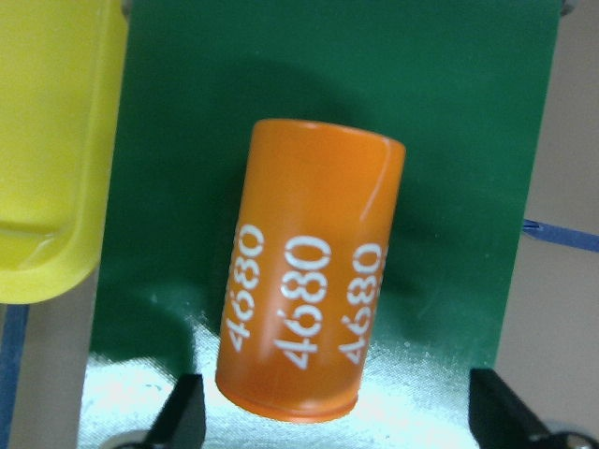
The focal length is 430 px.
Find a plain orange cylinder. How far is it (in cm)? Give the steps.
Position in the image: (321, 187)
Opposite edges: (281, 419), (332, 125)
Span in the image = √((332 - 281)² + (419 - 125)²) = 298 px
Physical span ≈ 8.1 cm
Distance from the camera = focal length × physical span / span in the image = 430 × 8.1 / 298 = 11.7 cm
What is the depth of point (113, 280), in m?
0.143
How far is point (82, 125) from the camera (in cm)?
19.8
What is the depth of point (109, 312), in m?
0.143
